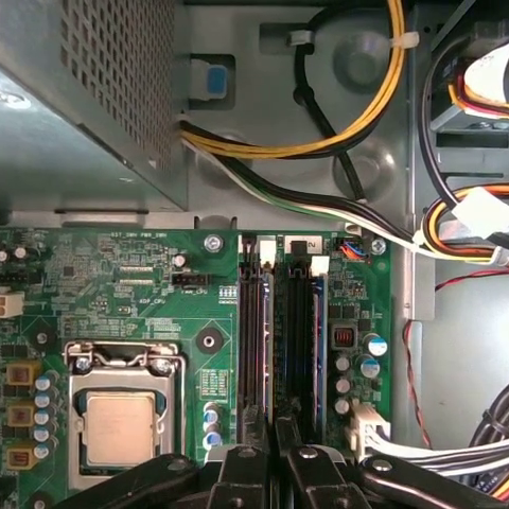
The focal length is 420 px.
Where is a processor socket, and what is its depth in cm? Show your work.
Pixel: (119, 437)
Edges: (119, 391), (119, 467)
Size in the image = 467 - 391 = 76 px
Real size: about 3.3 cm
Depth = focal length * real size / size in the image = 420 * 3.3 / 76 = 18.2 cm
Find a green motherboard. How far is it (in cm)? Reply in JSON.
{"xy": [73, 354], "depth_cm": 18.4}
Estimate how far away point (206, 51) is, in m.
0.198
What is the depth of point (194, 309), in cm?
18.7
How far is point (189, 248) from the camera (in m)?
0.188
